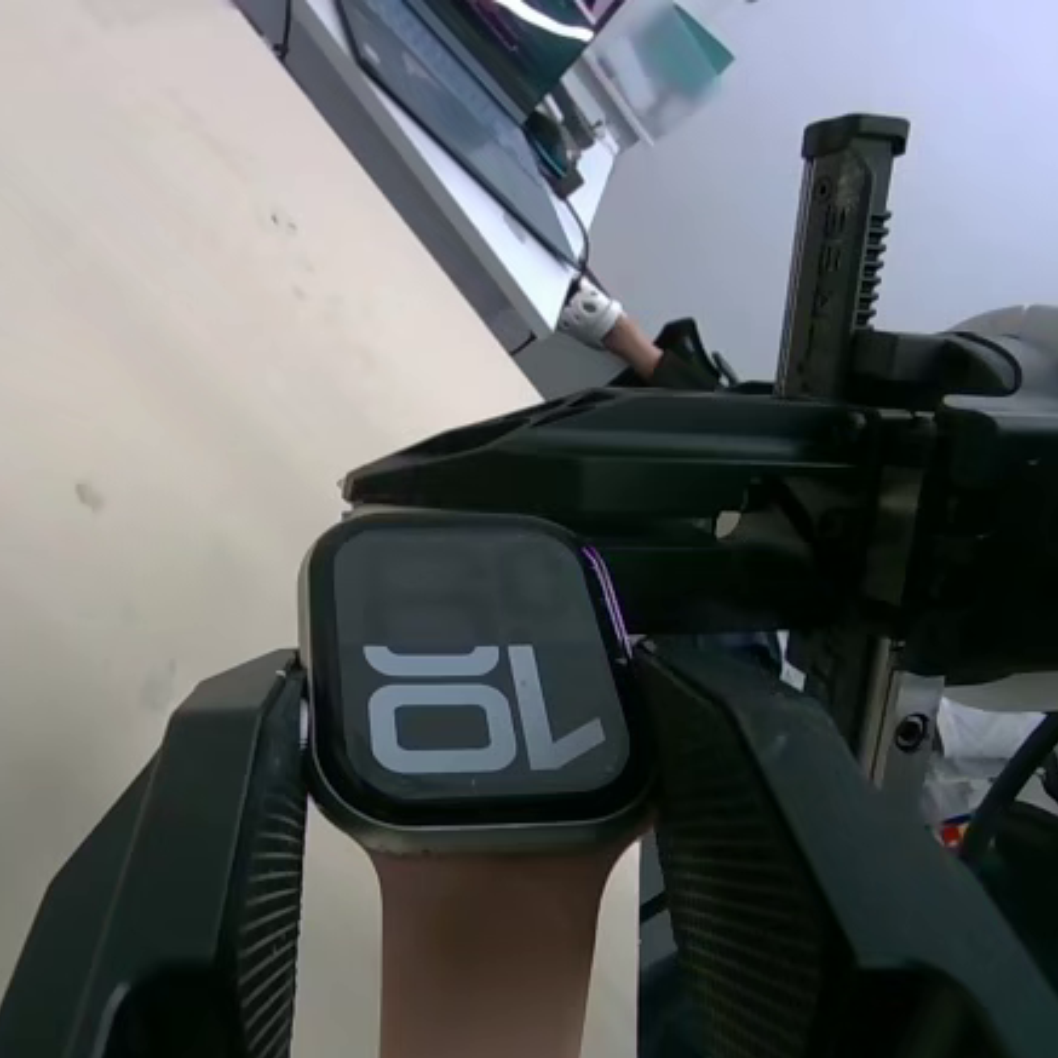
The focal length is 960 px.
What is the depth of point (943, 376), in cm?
13.6
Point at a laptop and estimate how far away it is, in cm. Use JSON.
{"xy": [468, 66], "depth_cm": 97.9}
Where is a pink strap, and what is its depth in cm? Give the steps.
Pixel: (485, 933)
Edges: (383, 1004), (584, 1004)
Apparent span = 584 - 383 = 201 px
Real span ≈ 2.0 cm
Depth = focal length · real span / apparent span = 960 · 2.0 / 201 = 9.6 cm
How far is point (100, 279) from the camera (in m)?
0.274
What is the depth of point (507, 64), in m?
1.031
